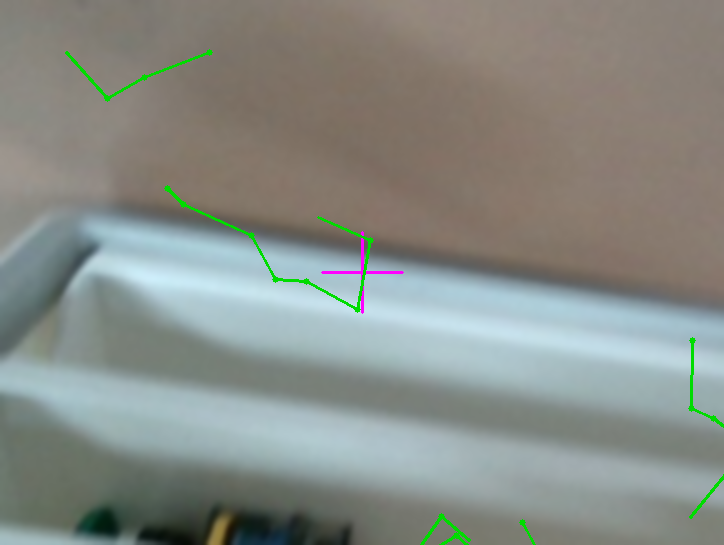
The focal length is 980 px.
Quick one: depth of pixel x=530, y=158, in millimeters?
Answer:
313 mm
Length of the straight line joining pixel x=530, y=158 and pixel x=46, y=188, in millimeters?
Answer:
171 mm
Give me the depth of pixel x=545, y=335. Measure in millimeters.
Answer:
321 mm
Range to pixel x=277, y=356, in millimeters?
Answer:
346 mm
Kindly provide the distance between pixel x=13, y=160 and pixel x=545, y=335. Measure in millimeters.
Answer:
193 mm
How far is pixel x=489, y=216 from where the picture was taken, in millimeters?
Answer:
328 mm
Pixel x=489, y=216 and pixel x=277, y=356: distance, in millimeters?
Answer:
88 mm
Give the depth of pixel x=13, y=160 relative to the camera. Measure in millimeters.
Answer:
362 mm
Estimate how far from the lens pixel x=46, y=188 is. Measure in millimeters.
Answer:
365 mm
